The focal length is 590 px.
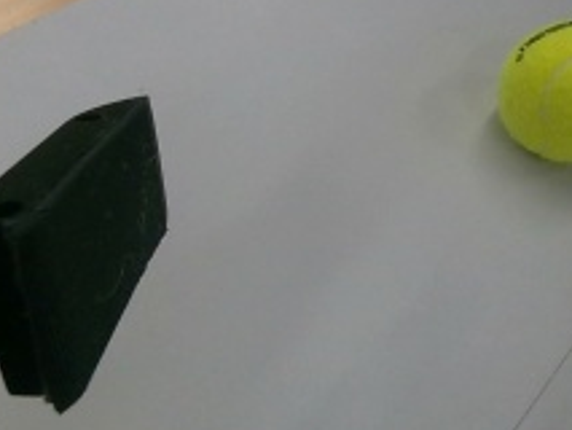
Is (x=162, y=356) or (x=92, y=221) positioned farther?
(x=162, y=356)

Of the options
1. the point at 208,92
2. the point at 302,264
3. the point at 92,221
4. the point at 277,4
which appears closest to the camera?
the point at 92,221

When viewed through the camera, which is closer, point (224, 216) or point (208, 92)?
point (224, 216)

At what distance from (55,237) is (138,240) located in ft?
0.073

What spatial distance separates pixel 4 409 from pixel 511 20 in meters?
0.317

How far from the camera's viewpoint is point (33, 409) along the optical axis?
0.217m

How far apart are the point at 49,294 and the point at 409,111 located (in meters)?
0.244

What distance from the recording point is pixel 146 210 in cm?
9.8

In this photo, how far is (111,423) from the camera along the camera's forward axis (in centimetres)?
21.5

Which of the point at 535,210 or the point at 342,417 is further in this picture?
the point at 535,210

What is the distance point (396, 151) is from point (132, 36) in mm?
151

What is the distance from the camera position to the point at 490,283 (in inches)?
9.62

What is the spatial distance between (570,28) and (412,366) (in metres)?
0.161

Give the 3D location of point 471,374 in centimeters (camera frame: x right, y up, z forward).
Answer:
(7.3, -6.3, 22.5)

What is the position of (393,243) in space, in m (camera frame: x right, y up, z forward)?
(0.047, -0.012, 0.253)

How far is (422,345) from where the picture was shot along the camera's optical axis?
0.230 metres

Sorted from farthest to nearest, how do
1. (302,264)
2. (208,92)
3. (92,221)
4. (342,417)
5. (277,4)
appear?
(277,4), (208,92), (302,264), (342,417), (92,221)

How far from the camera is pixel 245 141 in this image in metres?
0.279

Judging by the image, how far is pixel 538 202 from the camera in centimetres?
26.6

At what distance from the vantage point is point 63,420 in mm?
216

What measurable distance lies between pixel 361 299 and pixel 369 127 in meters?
0.091

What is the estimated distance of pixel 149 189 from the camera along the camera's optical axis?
9.9 centimetres

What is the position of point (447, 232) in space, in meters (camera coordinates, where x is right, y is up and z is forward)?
(0.073, -0.008, 0.256)
